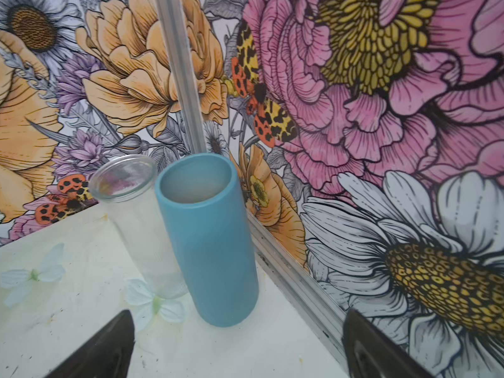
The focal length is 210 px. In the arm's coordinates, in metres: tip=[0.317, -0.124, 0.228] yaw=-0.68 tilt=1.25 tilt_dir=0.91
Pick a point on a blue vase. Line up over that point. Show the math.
Blue vase: pixel (213, 249)
Spot straight below the gripper: below the picture
Error right in the picture ≈ -0.025 m
Error up in the picture ≈ 0.075 m
Picture right, in the arm's axes = (cos(yaw), sin(yaw)) = (cos(-0.68), sin(-0.68)) = (0.778, -0.629)
Picture up, in the arm's axes = (-sin(yaw), cos(yaw)) = (0.629, 0.778)
Move = error right × picture right + error up × picture up = -0.025 × (0.778, -0.629) + 0.075 × (0.629, 0.778) = (0.028, 0.074) m
Target = tip + move = (0.317, -0.124) + (0.028, 0.074) = (0.345, -0.050) m
Length of the move = √(0.028² + 0.074²) = 0.079 m
Lined up before moving (within 0.02 m)? 0.079 ≥ 0.02, so no
